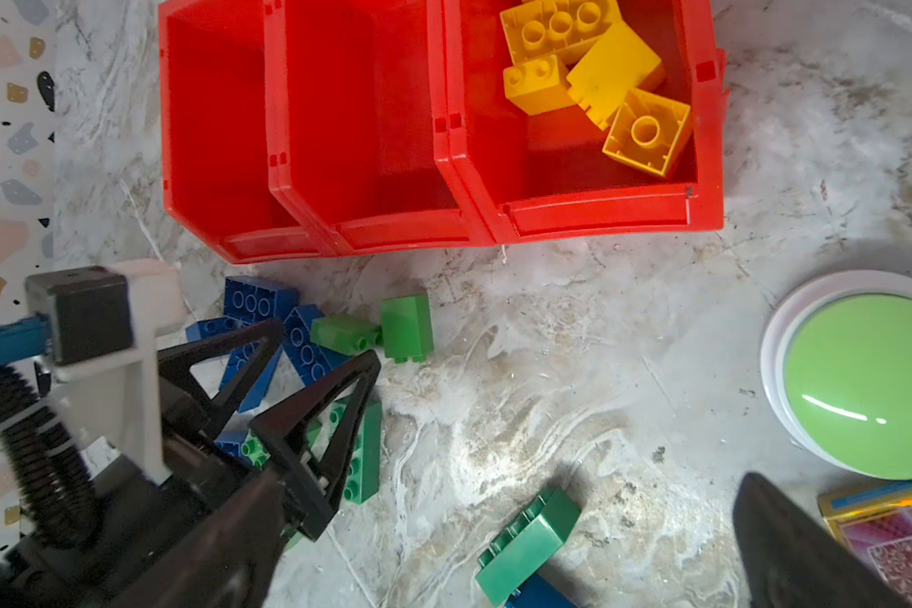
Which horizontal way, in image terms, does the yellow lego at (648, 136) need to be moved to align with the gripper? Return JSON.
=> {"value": "left"}
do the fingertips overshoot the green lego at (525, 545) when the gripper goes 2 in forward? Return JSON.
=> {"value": false}
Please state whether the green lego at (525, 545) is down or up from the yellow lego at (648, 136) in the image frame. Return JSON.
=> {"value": "down"}
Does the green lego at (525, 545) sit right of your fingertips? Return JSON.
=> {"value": true}
